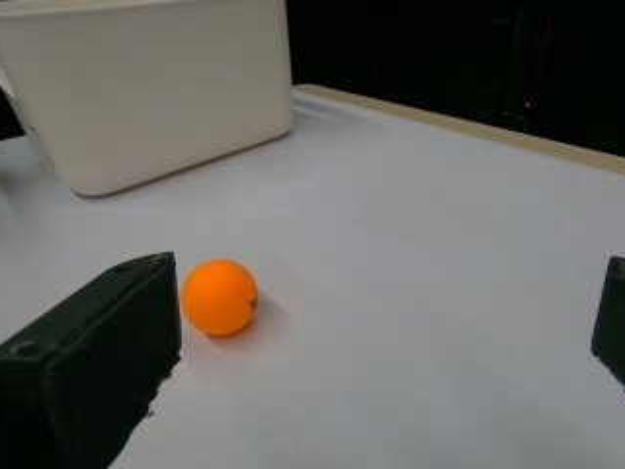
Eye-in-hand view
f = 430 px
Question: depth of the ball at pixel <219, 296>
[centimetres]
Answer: Roughly 21.6 centimetres from the viewpoint.

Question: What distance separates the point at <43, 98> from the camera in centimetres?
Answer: Close to 33.3 centimetres.

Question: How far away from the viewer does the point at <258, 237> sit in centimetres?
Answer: Around 31.2 centimetres.

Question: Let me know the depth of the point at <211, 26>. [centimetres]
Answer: Approximately 38.4 centimetres.

